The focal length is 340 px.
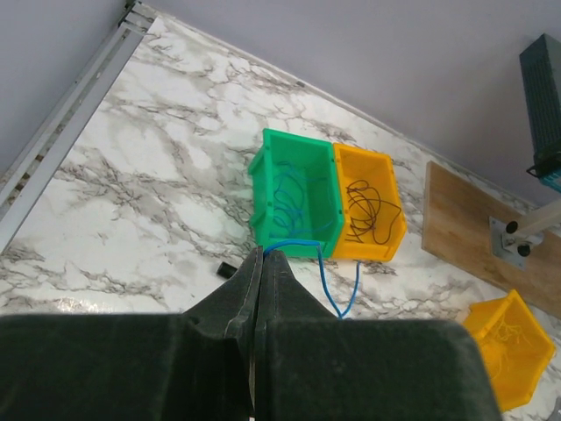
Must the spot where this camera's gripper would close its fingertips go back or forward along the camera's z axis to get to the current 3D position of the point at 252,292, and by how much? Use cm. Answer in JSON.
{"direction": "back", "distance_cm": 5.5}

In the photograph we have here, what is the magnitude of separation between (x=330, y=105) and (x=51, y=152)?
0.503 meters

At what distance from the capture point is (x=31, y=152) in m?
0.461

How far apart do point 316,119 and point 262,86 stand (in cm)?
12.3

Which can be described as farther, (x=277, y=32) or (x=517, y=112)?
(x=517, y=112)

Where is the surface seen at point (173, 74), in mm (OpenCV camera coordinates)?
(-185, -239, 580)

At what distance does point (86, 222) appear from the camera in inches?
17.07

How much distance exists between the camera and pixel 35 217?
16.24 inches

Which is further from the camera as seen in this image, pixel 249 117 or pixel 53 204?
pixel 249 117

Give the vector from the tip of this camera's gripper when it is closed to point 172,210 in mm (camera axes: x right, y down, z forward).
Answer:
(-150, -24, 337)

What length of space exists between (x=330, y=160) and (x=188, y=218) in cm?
23.5

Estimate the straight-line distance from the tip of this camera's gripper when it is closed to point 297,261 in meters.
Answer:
0.392

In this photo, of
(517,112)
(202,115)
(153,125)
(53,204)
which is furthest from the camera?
(517,112)

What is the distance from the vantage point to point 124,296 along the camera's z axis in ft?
1.375

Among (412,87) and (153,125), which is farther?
(412,87)

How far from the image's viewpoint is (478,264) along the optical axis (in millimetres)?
691

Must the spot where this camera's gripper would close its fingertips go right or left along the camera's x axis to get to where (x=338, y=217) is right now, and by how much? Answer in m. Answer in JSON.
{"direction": "right", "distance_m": 0.088}

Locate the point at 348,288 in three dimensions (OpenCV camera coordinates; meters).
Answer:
(0.106, 0.119, 0.557)

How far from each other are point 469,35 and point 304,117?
31.0cm

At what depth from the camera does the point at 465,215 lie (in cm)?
73.4

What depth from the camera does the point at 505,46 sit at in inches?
22.71

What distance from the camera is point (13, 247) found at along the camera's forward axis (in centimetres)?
39.2

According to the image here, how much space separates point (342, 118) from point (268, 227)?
0.359 m

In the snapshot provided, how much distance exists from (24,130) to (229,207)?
290 mm

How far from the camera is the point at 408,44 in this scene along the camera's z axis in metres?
0.608

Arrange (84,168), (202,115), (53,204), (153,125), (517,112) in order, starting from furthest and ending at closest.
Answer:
(517,112), (202,115), (153,125), (84,168), (53,204)

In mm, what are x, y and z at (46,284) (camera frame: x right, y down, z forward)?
(-272, 80, 391)
